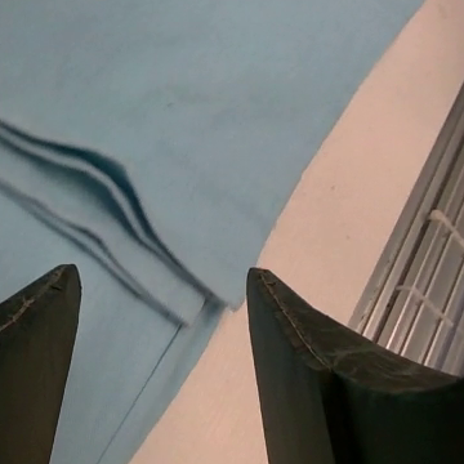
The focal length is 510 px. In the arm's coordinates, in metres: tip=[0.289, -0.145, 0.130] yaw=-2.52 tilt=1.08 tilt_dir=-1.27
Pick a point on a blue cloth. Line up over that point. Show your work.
Blue cloth: at (126, 79)
Where the gripper would land: (49, 277)
Gap right in the picture ≈ 0.038 m
Gap up in the picture ≈ 0.107 m
Picture right, in the arm's axes = (cos(yaw), sin(yaw)) = (cos(-2.52), sin(-2.52)) = (-0.813, -0.582)
Picture up, in the arm's axes = (-sin(yaw), cos(yaw)) = (0.582, -0.813)
Move = gap right * picture right + gap up * picture up = 0.038 * (-0.813, -0.582) + 0.107 * (0.582, -0.813) = (0.031, -0.109) m
Target = tip + move = (0.289, -0.145) + (0.031, -0.109) = (0.320, -0.254) m
Distance to move = sqrt(0.031^2 + (-0.109)^2) = 0.113 m
Lined up before moving (within 0.02 m)? 0.113 >= 0.02, so no
